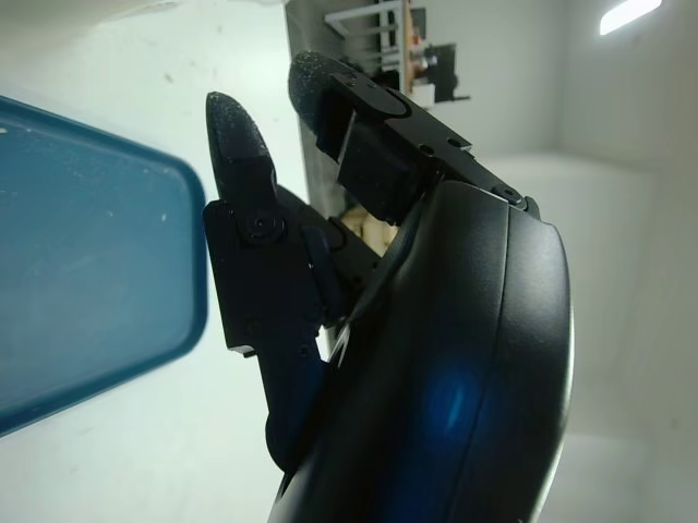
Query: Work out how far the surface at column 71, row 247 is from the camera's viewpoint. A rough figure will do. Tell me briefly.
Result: About 18 cm from the camera.
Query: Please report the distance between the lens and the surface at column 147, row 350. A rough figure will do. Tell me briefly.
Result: The depth is 24 cm.
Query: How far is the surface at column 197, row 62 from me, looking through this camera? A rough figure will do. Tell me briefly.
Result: It's 28 cm away.
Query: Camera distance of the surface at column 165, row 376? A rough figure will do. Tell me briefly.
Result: Approximately 26 cm.
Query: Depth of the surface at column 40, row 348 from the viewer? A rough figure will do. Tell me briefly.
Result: Its depth is about 17 cm.
